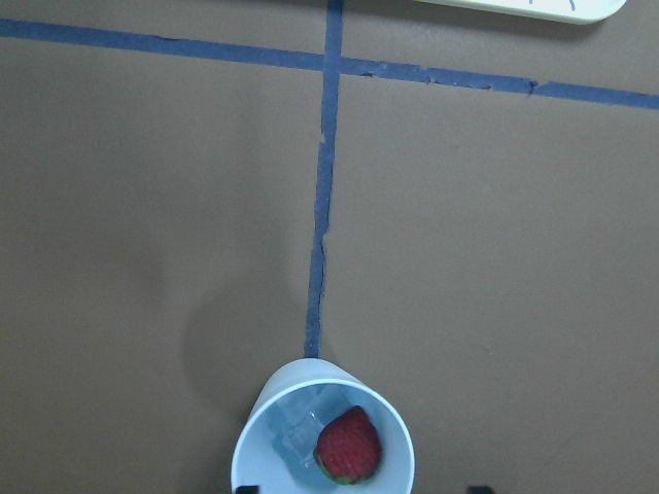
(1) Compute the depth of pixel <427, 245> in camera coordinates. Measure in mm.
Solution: Around 291 mm.
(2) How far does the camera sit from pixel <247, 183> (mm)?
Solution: Around 277 mm.
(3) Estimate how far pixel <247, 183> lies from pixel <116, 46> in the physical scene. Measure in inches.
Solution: Around 4 in.
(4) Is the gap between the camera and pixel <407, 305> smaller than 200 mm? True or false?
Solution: False.
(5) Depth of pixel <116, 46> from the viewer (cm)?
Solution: Around 27 cm.
